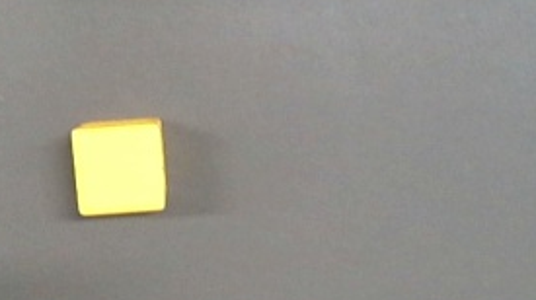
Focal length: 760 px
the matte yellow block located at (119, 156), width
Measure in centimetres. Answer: 5.2 centimetres
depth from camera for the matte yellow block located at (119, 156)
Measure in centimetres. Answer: 42.5 centimetres
